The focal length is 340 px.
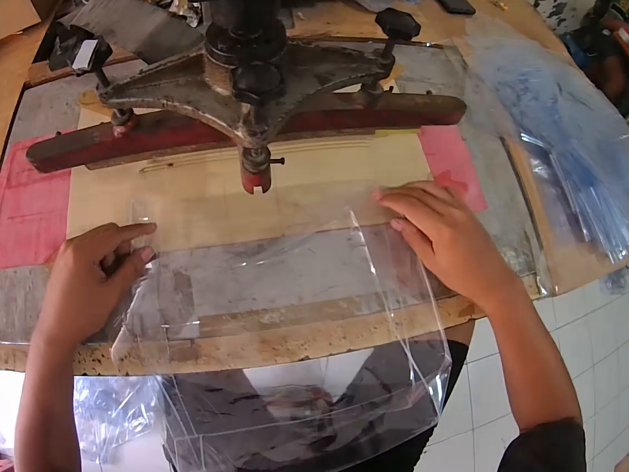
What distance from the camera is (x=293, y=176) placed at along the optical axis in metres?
0.378

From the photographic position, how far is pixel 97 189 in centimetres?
33.5

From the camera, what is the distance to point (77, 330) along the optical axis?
248 mm

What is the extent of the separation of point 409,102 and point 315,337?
261 mm

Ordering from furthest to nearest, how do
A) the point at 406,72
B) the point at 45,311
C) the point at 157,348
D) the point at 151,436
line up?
the point at 151,436 > the point at 406,72 > the point at 157,348 > the point at 45,311

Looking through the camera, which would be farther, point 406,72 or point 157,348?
point 406,72

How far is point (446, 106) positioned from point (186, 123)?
0.283 m

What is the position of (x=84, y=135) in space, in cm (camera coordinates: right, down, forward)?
(-22.1, -9.6, 26.4)

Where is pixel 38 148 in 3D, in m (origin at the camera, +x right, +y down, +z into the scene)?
(-0.280, -0.088, 0.254)

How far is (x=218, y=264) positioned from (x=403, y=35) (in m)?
0.269

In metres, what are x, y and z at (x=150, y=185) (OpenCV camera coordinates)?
(-0.183, -0.056, 0.348)

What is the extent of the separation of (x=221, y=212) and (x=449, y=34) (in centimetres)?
51.7

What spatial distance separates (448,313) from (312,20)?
0.477m

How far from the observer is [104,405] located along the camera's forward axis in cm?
93.3

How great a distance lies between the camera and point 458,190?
0.403m

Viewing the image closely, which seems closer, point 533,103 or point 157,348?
point 157,348

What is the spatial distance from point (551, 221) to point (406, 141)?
25.8 centimetres

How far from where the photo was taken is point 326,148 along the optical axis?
0.401m

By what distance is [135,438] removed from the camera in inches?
36.98

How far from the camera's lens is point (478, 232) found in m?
0.316

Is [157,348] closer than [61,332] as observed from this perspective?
No

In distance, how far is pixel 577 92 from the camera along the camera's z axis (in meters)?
0.519

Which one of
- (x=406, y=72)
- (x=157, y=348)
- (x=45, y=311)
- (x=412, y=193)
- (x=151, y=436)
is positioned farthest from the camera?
(x=151, y=436)
